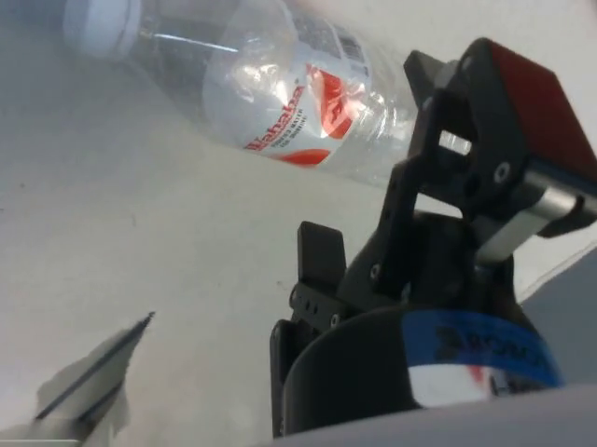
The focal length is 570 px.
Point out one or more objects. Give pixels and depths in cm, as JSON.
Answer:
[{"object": "bottle", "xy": [271, 103], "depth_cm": 23.6}]

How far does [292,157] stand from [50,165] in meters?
0.127

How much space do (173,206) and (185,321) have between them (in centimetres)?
13.8

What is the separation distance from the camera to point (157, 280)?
1.311 feet

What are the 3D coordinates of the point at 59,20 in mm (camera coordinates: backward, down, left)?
(-240, -90, 101)

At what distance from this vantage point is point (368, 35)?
12.08 inches

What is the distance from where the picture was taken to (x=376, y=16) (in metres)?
0.299

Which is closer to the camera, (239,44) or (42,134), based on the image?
(239,44)

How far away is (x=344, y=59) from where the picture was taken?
9.83 inches

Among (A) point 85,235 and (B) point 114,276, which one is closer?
(A) point 85,235

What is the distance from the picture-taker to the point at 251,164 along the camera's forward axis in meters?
0.347

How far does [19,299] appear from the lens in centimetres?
36.0

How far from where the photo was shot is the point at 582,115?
0.448 metres

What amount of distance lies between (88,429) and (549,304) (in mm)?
610

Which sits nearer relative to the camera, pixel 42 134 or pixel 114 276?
pixel 42 134

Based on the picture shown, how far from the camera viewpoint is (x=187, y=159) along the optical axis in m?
0.325

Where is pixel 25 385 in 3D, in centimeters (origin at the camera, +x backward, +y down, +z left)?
(-43.5, 11.5, 20.9)

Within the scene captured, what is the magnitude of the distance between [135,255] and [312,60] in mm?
196
